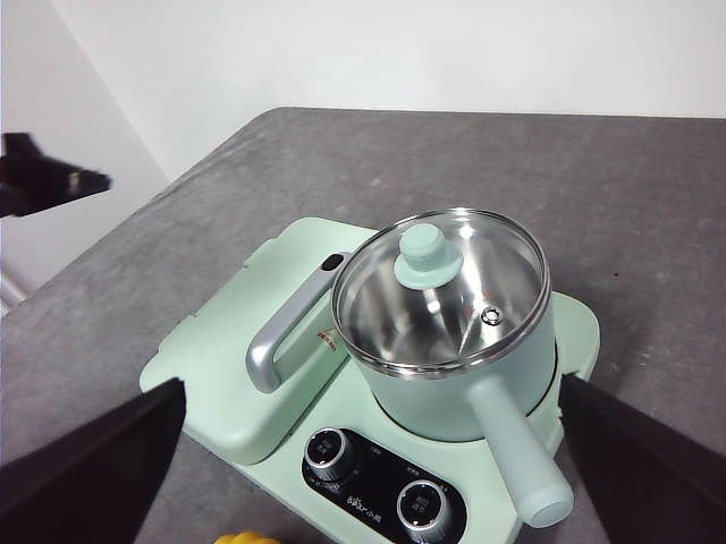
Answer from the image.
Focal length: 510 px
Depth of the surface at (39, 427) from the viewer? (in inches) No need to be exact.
around 23 in
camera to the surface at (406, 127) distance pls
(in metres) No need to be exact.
around 0.85 m
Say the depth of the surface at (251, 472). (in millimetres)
around 404 mm
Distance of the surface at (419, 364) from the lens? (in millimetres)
around 320 mm
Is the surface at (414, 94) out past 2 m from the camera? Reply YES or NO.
NO
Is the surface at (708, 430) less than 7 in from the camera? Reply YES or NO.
NO
